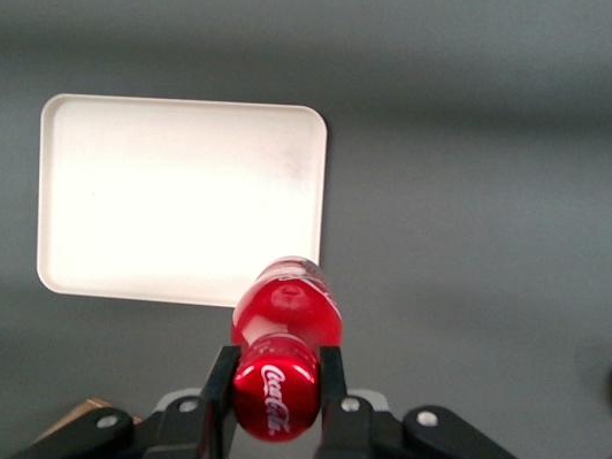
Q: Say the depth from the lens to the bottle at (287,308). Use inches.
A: 6.9in, roughly.
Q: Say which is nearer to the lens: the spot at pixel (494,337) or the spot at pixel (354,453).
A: Going with the spot at pixel (354,453).
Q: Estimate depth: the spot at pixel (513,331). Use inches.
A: 22.9in.
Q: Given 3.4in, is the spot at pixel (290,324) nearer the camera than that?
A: No
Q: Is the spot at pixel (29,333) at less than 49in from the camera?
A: Yes
